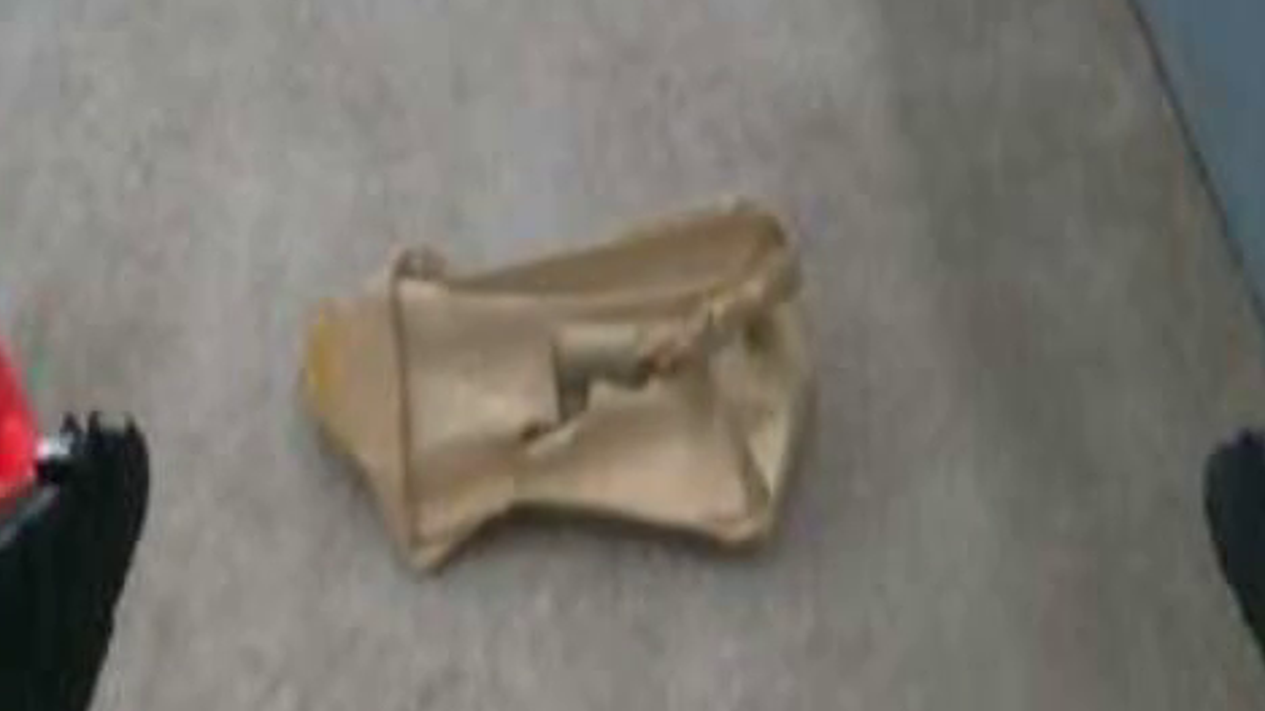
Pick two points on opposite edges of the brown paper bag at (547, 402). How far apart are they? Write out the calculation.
Real span ≈ 16.3 cm
Edges: (329, 435), (810, 363)
Span in the image = √((810 - 329)² + (435 - 363)²) = 486 px
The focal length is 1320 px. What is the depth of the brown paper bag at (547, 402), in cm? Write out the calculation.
Depth = focal length × real span / span in the image = 1320 × 16.3 / 486 = 44.3 cm
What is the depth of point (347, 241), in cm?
54.6
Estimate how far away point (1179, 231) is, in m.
0.515
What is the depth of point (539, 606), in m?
0.439
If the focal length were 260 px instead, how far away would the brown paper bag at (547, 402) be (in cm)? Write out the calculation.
Depth = focal length × real span / span in the image = 260 × 16.3 / 486 = 8.7 cm
